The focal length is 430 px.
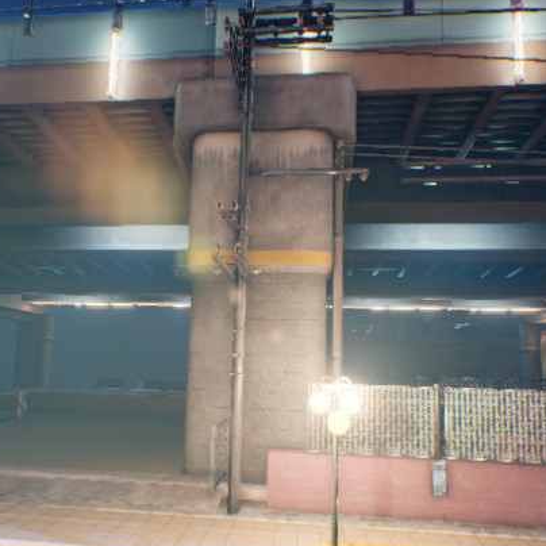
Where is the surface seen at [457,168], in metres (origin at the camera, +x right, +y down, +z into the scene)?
(5.79, -3.20, 14.26)

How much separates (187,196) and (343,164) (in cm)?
582

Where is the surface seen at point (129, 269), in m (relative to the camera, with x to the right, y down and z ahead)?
(-10.49, -0.10, 31.34)

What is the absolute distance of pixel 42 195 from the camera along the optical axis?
15.2 m

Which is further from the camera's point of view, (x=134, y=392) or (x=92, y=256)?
(x=134, y=392)

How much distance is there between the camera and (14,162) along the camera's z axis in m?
15.5

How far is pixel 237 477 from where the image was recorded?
23.3 feet

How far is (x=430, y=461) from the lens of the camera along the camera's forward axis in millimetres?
7203

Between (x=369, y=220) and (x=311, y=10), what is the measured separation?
8150 mm

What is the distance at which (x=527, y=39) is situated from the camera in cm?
1121

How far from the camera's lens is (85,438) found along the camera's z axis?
12.7 metres

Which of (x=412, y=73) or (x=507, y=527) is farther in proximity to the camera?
(x=412, y=73)

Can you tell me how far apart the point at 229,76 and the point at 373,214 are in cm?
653

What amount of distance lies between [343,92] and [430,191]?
5235 mm

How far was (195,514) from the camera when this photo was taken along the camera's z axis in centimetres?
690

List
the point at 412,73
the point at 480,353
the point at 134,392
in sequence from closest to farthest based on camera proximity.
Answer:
the point at 412,73
the point at 134,392
the point at 480,353

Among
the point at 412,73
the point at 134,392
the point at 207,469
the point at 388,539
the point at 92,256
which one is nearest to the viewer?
the point at 388,539

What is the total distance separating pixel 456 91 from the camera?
11203 mm

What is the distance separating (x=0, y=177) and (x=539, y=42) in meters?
16.7

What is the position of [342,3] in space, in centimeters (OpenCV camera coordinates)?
(173, -671, 1180)

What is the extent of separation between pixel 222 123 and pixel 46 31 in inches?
242

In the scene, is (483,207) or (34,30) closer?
(34,30)

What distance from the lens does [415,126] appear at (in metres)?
12.5
